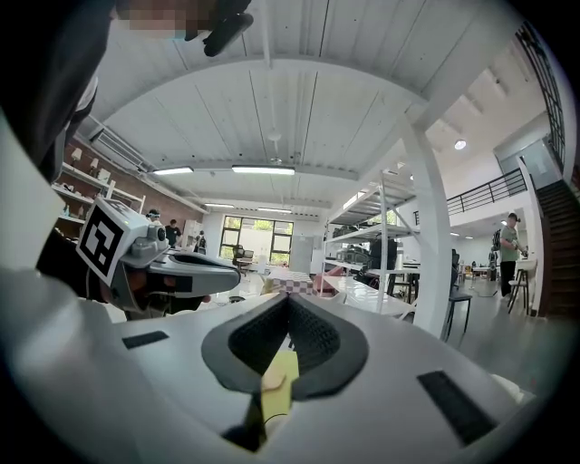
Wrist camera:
The camera depth at the spot at pixel x=363, y=120 is 1.46 meters.
The spot at pixel x=321, y=149 lies at roughly 2.17 meters from the camera.
The camera depth at the spot at pixel x=313, y=139 is 1.97 meters.
In camera coordinates, the spot at pixel x=217, y=233 has a depth of 5.07 meters.
The depth of the spot at pixel x=339, y=114 is 1.44 meters.
